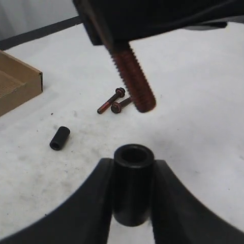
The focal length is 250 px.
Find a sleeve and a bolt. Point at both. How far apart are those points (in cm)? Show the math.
Sleeve: pixel (132, 190), depth ≈ 10.3 cm
Bolt: pixel (136, 84), depth ≈ 9.4 cm
Offset in the image plane ≈ 4.3 cm
Depth offset = 10.3 - 9.4 = 0.9 cm
Total distance = √(offset in the image plane² + depth offset²) = √(4.3² + 0.9²) = 4.4 cm
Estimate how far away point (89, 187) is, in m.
0.088
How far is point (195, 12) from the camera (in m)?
0.084
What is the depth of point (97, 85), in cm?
48.9
